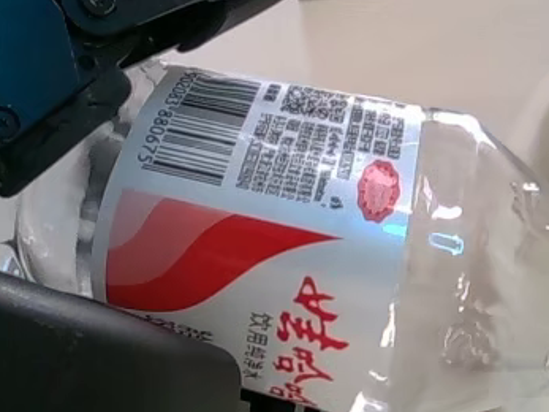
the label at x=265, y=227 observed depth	3.3 inches
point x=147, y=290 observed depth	3.3 inches
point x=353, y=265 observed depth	3.4 inches
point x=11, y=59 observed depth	2.6 inches
